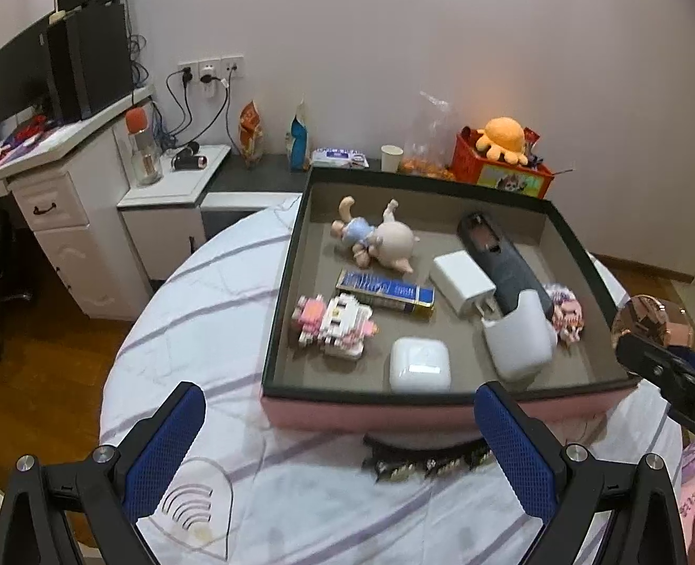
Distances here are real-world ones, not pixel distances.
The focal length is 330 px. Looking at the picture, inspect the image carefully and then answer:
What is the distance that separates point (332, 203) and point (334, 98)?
2.799 ft

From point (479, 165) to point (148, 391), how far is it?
102.2 centimetres

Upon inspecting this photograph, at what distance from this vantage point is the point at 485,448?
0.182 m

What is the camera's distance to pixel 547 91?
2.947ft

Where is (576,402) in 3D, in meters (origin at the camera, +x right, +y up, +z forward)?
(0.158, -0.081, 0.171)

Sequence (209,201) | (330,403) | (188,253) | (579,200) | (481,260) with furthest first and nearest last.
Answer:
(579,200), (188,253), (209,201), (481,260), (330,403)

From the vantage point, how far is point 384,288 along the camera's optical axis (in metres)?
0.256

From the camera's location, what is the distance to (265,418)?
0.193m

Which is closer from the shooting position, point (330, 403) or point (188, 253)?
point (330, 403)

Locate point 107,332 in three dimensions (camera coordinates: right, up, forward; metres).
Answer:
(-0.923, -0.189, 0.994)

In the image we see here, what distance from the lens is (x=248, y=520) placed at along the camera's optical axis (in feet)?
0.474

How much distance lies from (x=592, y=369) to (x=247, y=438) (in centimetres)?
29.2

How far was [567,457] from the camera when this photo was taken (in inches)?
2.38

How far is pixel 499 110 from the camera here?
983 millimetres

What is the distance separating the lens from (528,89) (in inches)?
35.65

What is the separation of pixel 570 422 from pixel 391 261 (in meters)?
0.207

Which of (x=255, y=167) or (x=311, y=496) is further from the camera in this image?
(x=255, y=167)

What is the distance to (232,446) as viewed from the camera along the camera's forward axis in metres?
0.176

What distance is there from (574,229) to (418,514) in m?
1.712

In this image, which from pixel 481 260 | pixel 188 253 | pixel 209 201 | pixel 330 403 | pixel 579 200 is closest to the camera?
pixel 330 403

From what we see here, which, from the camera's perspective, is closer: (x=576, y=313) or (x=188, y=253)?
(x=576, y=313)

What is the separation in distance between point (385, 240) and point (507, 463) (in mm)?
213

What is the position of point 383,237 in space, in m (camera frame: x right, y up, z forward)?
(0.030, 0.037, 0.270)
